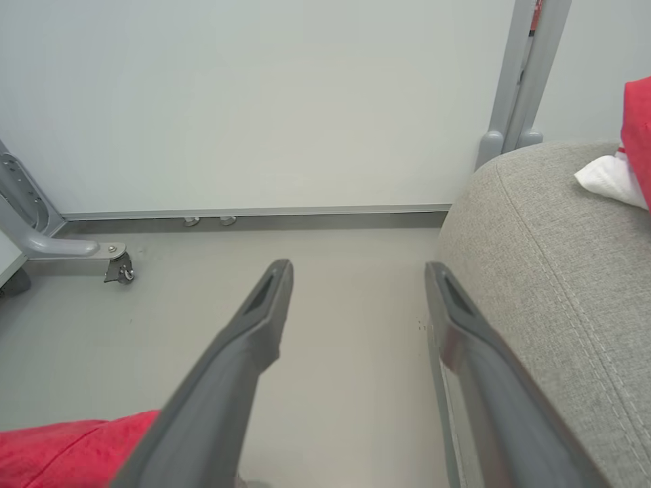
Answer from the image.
Depth reading at the point at 460,319?
A: 8 centimetres B: 4 centimetres C: 2 centimetres

A

Depth reading at the point at 410,175?
A: 68 centimetres B: 39 centimetres

A

Depth reading at the point at 42,196?
A: 39 centimetres B: 9 centimetres C: 82 centimetres D: 19 centimetres

C

Depth reading at the point at 165,123?
A: 32 centimetres B: 67 centimetres

B

Depth reading at the point at 338,97?
A: 33 centimetres B: 194 centimetres C: 108 centimetres D: 60 centimetres

D

Depth reading at the point at 36,172?
A: 78 centimetres B: 163 centimetres C: 341 centimetres D: 712 centimetres

A

Work out how far the point at 199,314 is from the camera's viewpoint.
A: 43 centimetres B: 67 centimetres

B

Distance, the point at 199,314 to the point at 410,175?
A: 83 centimetres B: 50 centimetres

B

